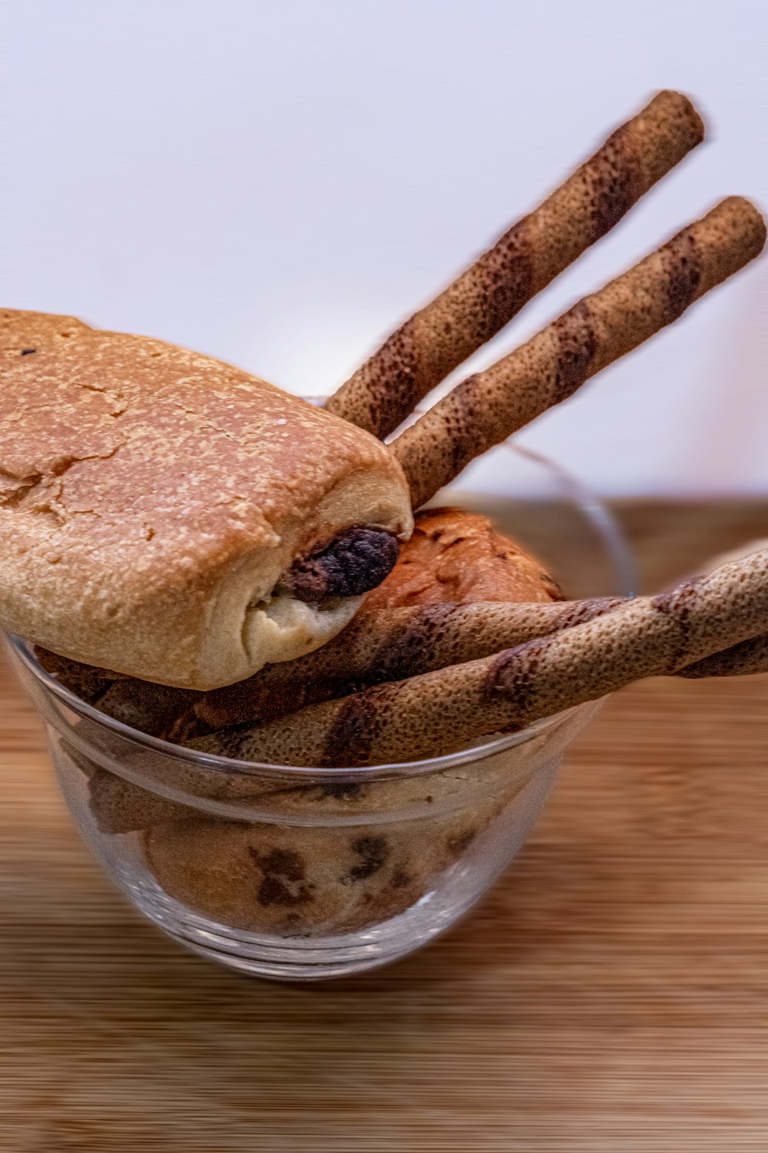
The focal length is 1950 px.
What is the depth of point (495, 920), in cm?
41.0
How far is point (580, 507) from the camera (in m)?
0.416
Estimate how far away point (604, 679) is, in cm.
33.4
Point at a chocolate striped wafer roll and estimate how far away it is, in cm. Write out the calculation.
Pixel: (383, 656)
Endpoints: (180, 719), (618, 597)
Apparent size = sqrt((618 - 180)^2 + (719 - 597)^2) = 455 px
Real size ≈ 8.2 cm
Depth = focal length * real size / apparent size = 1950 * 8.2 / 455 = 35.1 cm
